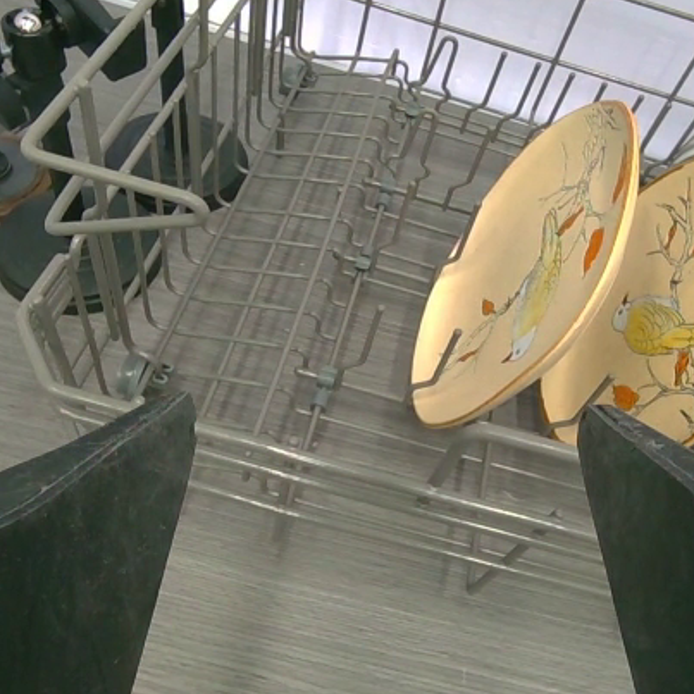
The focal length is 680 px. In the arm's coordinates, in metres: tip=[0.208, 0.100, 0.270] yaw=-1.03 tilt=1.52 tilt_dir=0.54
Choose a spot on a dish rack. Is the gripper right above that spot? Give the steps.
Dish rack: at (279, 310)
Going straight down, the gripper lands at: (300, 659)
Offset right in the picture ≈ -0.036 m
Offset up in the picture ≈ 0.224 m
Picture right, in the arm's axes = (cos(yaw), sin(yaw)) = (cos(-1.03), sin(-1.03)) = (0.515, -0.857)
Picture up, in the arm's axes = (-sin(yaw), cos(yaw)) = (0.857, 0.515)
Move = offset right × picture right + offset up × picture up = -0.036 × (0.515, -0.857) + 0.224 × (0.857, 0.515) = (0.173, 0.146) m
New position = tip + move = (0.208, 0.100) + (0.173, 0.146) = (0.381, 0.246) m
Distance to move = √(0.173² + 0.146²) = 0.226 m
Lined up (within 0.02 m)? 0.226 ≥ 0.02, so no
